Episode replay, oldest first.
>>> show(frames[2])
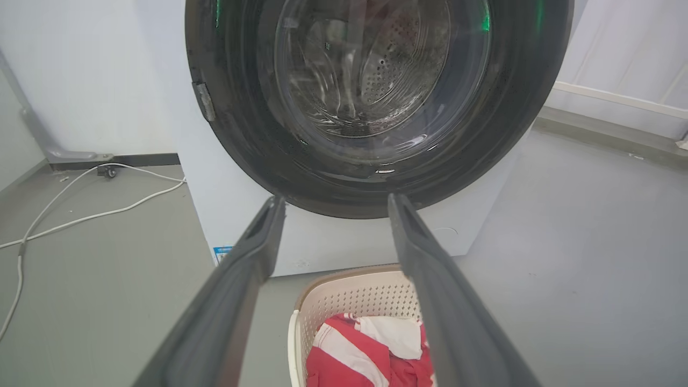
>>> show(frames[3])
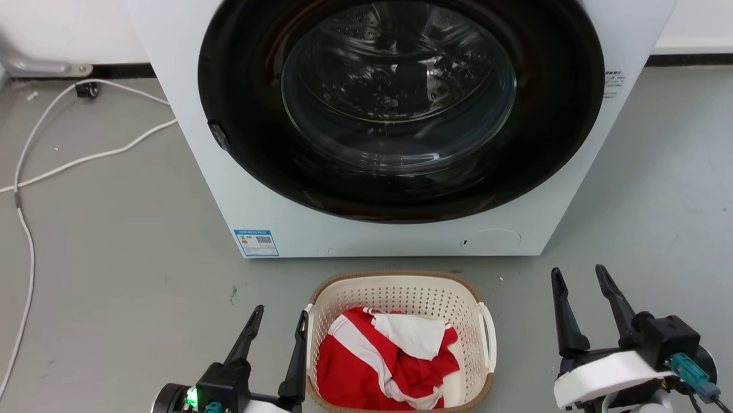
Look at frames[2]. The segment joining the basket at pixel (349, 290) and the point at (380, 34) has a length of 438 millimeters.
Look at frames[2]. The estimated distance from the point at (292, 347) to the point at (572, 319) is 647 millimeters.
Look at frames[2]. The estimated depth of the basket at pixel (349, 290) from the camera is 496 millimeters.
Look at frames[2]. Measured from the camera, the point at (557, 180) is 1053 millimeters away.
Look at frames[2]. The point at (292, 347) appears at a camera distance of 376 millimeters.
